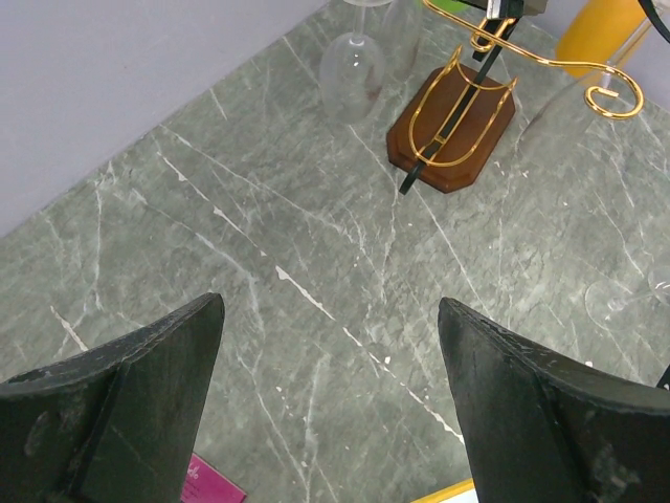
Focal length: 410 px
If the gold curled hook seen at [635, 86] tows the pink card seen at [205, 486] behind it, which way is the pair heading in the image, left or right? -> right
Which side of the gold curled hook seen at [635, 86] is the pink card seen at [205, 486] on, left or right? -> left
